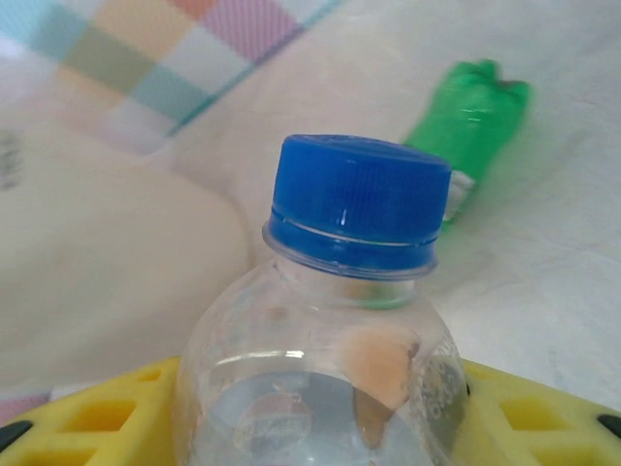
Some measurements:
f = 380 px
Input: Need the camera-distance difference: the point at (117,91) minus the point at (526,220). In centimeters, please. Digits only.
Output: 29.4
Input: Need the camera-distance difference: the blurred cream bin wall seen at (108,282) minus the point at (582,367). In centimeters, please. Digits only.
Output: 7.5
Input: Need the camera-distance difference: the point at (543,172) minus the blue cap seen at (354,204). In centimeters, please. Digits only.
Output: 18.0
